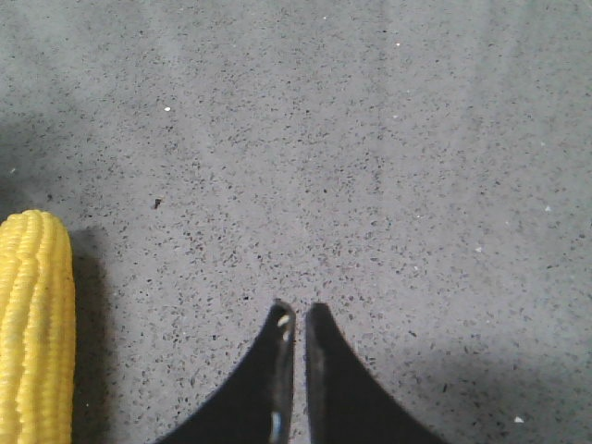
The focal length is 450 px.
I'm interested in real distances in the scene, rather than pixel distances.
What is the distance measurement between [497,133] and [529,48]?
0.099 m

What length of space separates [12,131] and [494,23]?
39.1 cm

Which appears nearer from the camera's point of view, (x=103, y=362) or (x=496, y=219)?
(x=103, y=362)

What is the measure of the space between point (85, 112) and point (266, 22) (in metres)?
0.174

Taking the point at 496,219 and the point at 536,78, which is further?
the point at 536,78

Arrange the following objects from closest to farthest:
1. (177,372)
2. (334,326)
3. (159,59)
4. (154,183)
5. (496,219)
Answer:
1. (334,326)
2. (177,372)
3. (496,219)
4. (154,183)
5. (159,59)

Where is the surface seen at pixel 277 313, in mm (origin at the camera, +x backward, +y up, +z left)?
(-104, -23, 5)

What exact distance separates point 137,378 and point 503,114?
0.275 m

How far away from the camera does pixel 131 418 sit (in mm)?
213

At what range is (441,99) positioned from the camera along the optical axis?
323 mm

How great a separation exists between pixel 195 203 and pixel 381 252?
12.1 cm

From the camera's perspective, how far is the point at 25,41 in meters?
0.437

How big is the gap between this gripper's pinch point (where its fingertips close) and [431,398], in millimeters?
116

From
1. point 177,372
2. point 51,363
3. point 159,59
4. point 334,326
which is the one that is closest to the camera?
point 334,326

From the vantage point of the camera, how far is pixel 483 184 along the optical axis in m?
0.273

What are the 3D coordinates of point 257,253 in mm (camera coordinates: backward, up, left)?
(-260, -24, 24)

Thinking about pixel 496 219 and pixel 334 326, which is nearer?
pixel 334 326

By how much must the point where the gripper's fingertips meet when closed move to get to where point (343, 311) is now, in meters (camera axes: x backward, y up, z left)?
(-0.116, -0.019, -0.022)

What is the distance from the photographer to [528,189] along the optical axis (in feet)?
0.876

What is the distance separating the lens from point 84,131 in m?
0.345

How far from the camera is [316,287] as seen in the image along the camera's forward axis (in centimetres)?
24.3

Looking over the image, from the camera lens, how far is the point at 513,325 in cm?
21.9

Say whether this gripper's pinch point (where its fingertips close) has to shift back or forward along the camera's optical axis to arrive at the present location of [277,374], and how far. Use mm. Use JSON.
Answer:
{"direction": "back", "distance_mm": 37}

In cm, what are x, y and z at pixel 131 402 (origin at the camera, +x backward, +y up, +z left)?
(-21.7, -9.0, 8.0)

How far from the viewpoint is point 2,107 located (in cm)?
37.5

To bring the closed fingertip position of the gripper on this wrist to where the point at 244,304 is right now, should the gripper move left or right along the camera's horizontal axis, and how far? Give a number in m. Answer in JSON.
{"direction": "left", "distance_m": 0.030}

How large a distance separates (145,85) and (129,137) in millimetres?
60
